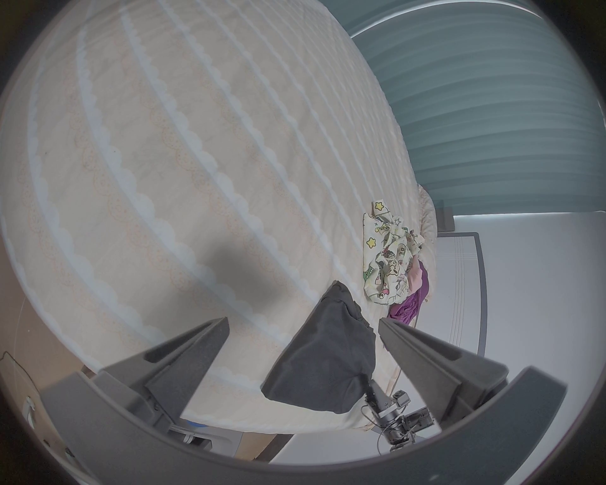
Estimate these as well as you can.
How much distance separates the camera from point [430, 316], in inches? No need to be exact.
30 in
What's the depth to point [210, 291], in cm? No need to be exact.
14 cm
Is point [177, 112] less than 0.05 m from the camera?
Nope
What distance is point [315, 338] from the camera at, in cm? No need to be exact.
21 cm
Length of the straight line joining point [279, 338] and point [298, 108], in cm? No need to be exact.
36 cm
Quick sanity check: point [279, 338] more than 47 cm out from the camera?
Nope
